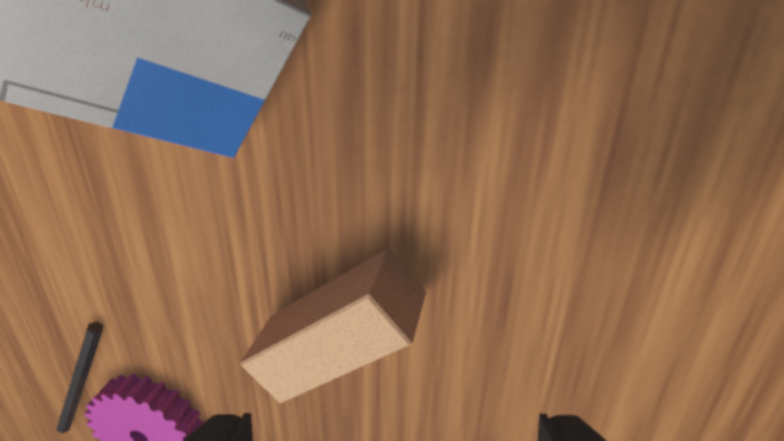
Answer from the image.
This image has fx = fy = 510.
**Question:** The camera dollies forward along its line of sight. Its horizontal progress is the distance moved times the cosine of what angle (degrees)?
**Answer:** 58

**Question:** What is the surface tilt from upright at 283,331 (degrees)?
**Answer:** 0

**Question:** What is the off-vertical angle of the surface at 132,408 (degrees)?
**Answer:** 89

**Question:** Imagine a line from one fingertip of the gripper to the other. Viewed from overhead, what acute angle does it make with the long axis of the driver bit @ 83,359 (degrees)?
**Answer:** 60

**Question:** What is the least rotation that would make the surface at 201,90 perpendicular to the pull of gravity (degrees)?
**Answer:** 38

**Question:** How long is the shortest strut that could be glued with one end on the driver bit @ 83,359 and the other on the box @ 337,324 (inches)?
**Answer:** 3

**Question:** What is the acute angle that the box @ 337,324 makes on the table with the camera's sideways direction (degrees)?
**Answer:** 39

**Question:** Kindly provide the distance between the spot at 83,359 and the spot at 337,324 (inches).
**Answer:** 5

